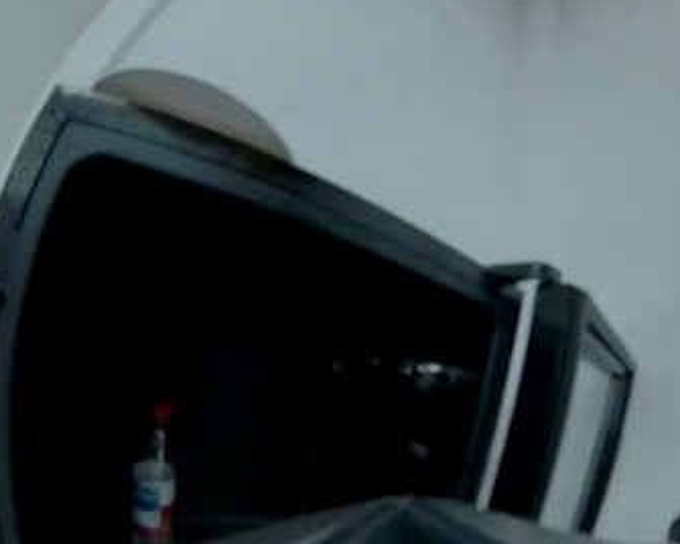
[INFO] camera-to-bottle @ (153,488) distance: 309mm
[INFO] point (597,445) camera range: 330mm
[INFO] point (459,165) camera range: 711mm
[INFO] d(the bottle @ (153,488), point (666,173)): 1037mm
